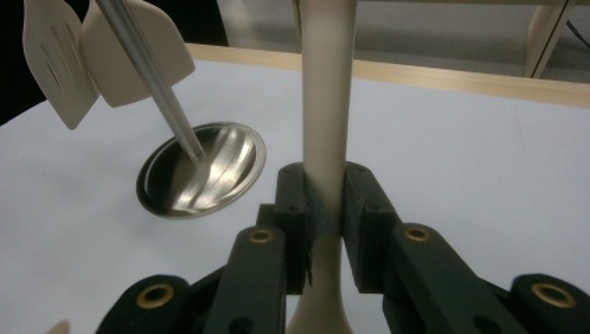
- Report the depth value at point column 131, row 152.
- 0.381 metres
- Tell me which of point column 553, row 48 and point column 315, row 117 is more distant from the lens.
- Point column 553, row 48
- Roughly how much farther back than point column 464, row 253 is point column 86, row 142?
- 0.179 metres
- How much further away from here is point column 427, row 59 than point column 416, row 153?
- 1.418 metres
- How far from point column 86, row 142 is point column 416, row 153?
- 0.421 metres
- Estimate, in the real 3D scene, the distance from point column 553, row 48 to point column 131, row 152.
- 1.727 metres
